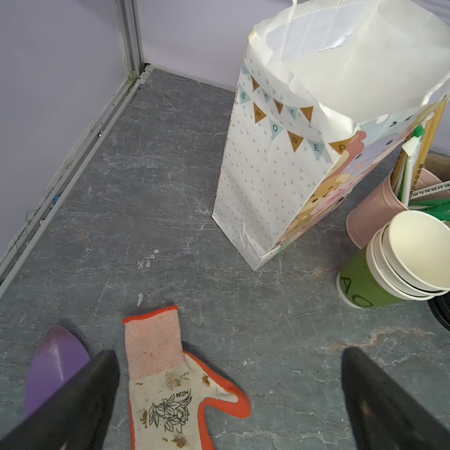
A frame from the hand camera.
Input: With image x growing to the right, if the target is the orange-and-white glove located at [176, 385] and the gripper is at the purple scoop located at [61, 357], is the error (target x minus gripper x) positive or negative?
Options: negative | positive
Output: positive
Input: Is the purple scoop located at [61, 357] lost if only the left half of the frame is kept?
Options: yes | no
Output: no
